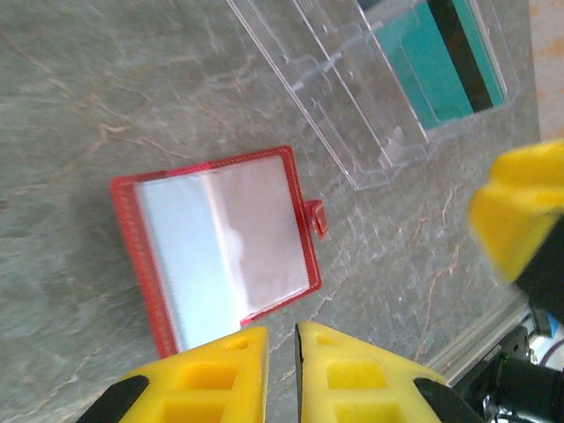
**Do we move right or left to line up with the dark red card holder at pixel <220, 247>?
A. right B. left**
B.

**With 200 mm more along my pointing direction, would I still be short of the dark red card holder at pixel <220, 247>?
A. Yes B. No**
B.

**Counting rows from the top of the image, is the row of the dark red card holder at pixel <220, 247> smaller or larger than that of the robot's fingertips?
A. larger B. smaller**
B.

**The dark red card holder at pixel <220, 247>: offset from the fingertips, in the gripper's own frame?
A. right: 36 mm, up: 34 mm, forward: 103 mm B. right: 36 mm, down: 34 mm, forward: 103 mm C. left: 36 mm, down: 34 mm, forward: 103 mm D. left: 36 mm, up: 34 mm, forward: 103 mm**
C.

